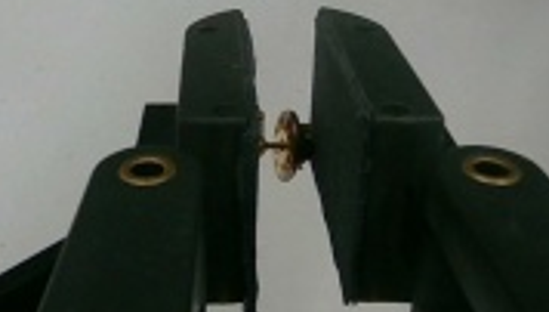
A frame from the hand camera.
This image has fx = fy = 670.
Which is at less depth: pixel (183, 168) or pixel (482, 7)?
pixel (183, 168)
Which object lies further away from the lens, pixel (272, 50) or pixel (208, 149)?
pixel (272, 50)
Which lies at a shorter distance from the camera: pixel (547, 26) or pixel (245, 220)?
pixel (245, 220)
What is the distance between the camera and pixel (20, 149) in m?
0.211
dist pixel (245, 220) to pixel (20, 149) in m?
0.148
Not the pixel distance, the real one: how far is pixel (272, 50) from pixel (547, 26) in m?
0.097
